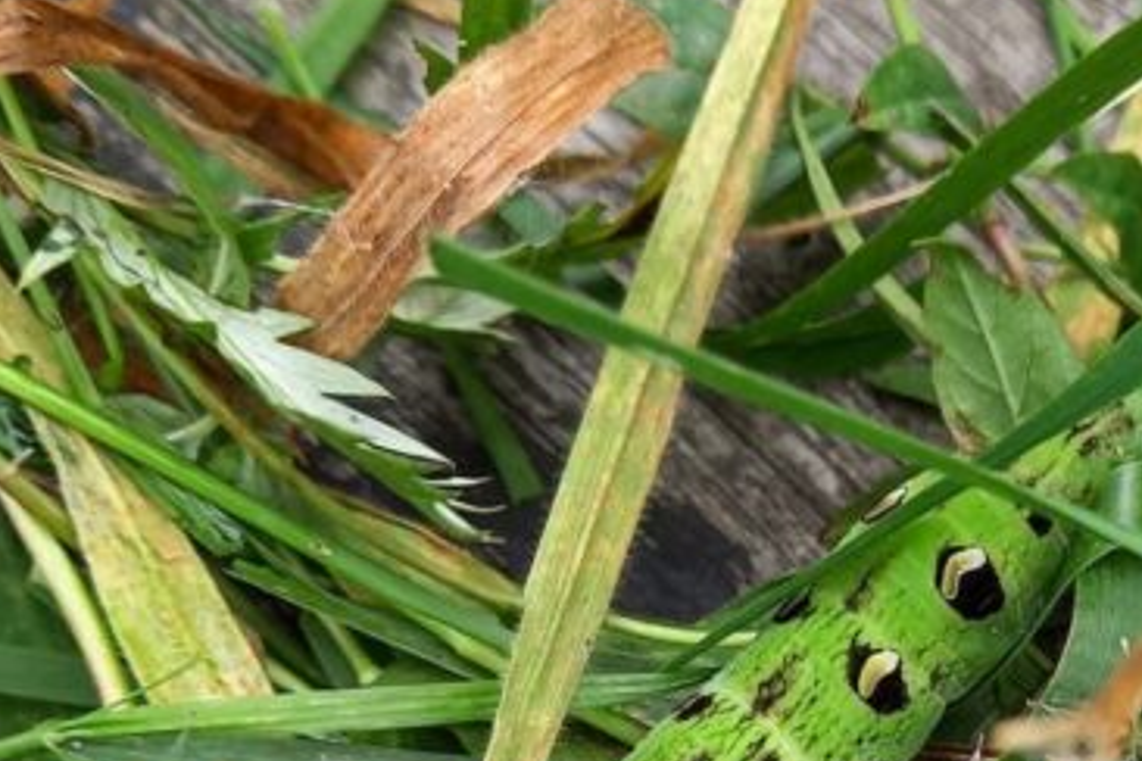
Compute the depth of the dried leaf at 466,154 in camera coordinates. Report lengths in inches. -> Estimated at 7 inches.
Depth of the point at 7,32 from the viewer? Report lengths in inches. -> I'd estimate 7 inches.
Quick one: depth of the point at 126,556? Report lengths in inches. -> Approximately 7 inches.
